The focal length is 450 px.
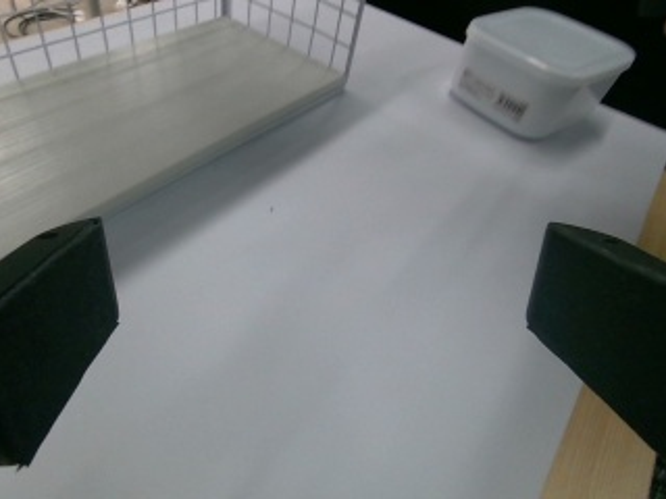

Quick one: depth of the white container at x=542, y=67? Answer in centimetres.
About 36.0 cm

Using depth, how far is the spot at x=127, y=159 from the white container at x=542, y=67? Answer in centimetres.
About 31.2 cm

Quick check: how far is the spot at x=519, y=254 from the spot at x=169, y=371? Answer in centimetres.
About 22.8 cm

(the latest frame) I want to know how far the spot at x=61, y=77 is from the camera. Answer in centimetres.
About 32.2 cm

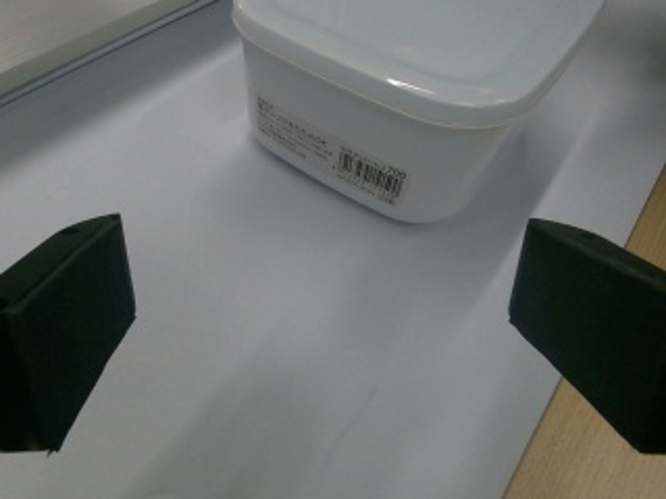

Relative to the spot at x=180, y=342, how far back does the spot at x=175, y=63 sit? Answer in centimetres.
About 9.1 cm

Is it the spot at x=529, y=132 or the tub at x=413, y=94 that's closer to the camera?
The tub at x=413, y=94

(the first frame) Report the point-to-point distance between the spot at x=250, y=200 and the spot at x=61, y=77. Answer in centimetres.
About 18.2 cm

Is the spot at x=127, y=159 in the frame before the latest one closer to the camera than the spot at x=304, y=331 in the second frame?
No

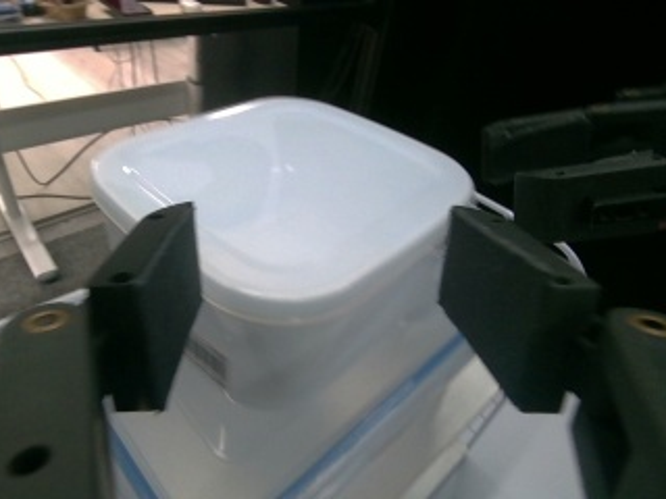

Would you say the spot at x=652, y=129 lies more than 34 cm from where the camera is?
No

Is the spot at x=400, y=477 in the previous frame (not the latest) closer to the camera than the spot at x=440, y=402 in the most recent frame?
Yes

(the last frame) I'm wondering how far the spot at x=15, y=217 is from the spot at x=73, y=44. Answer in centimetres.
About 93.3 cm

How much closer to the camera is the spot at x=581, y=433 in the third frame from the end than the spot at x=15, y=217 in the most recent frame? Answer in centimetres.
119.4 cm

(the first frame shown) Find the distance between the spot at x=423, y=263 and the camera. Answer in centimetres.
About 28.5 cm

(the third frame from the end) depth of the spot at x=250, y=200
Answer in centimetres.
About 29.3 cm

